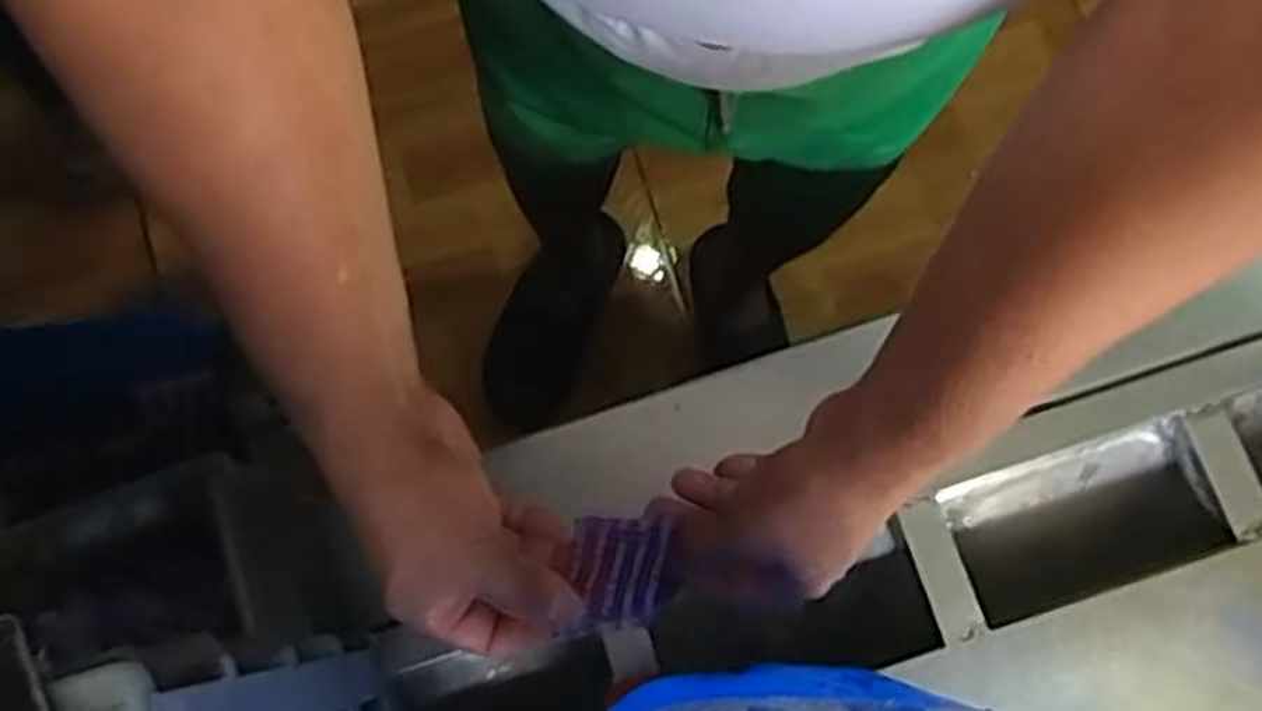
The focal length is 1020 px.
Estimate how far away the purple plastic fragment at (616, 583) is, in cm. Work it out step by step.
Endpoints: (586, 515), (586, 634)
Actual size ≈ 5.2 cm
Apparent size = 634 - 515 = 119 px
Depth = focal length · actual size / apparent size = 1020 · 5.2 / 119 = 44.6 cm
